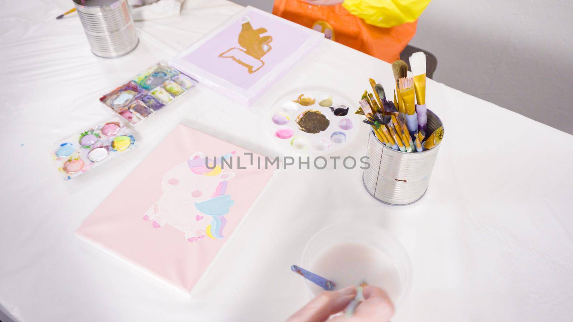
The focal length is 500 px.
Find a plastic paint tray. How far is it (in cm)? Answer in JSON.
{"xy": [148, 92], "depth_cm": 91.1}
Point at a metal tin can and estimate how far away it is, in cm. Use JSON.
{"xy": [400, 169], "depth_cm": 67.2}
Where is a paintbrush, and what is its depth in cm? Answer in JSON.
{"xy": [419, 86], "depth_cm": 63.7}
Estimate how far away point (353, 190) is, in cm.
76.2
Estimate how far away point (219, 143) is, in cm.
81.5
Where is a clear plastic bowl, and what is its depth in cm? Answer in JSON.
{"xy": [360, 238], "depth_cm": 67.2}
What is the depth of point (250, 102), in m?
0.893
